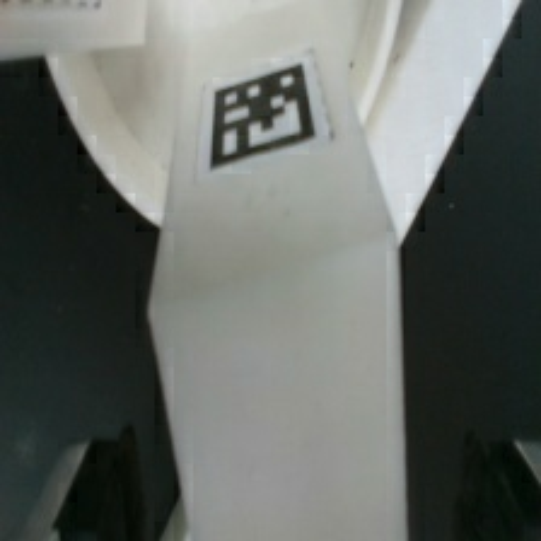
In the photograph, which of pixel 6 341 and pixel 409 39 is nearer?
pixel 409 39

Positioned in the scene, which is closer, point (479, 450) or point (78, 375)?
point (479, 450)

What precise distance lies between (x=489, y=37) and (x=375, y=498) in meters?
0.084

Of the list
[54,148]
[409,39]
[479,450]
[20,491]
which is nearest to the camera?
[479,450]

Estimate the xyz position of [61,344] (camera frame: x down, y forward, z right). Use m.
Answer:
(0.017, 0.153, -0.085)

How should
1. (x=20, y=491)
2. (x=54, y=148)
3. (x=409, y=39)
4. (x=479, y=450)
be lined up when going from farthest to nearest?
(x=20, y=491), (x=54, y=148), (x=409, y=39), (x=479, y=450)

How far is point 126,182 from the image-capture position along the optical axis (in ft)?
0.374

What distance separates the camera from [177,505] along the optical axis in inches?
6.67

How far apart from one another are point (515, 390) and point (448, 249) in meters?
0.052

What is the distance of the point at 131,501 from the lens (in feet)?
0.260

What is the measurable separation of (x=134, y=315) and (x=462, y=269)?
5.15 inches

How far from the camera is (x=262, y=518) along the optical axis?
6.0cm

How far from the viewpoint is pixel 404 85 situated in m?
0.108

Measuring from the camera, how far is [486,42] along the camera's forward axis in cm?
10.6

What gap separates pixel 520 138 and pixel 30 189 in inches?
7.11

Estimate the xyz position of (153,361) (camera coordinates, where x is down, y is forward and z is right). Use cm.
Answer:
(2.2, 15.6, -4.9)

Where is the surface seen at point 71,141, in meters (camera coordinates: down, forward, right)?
(-0.025, 0.137, -0.072)

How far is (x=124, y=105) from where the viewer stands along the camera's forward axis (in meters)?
0.125

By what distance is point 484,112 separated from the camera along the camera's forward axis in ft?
0.456

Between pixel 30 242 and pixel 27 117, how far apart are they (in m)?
0.027

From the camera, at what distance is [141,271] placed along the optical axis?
0.484 feet

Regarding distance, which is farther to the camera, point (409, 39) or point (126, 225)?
point (126, 225)
